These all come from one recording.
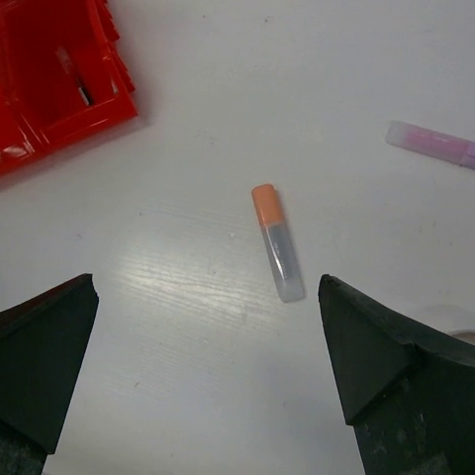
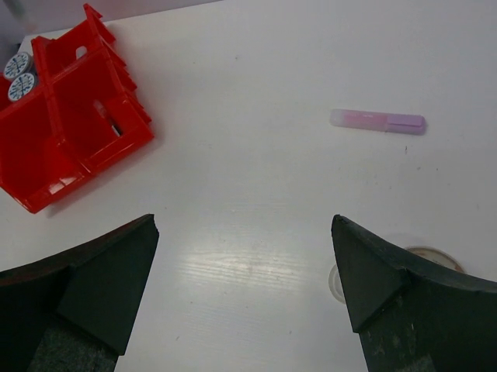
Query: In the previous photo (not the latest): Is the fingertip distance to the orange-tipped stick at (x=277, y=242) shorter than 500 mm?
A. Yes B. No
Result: A. Yes
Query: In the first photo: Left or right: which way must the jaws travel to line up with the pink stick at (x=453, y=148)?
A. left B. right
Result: B. right
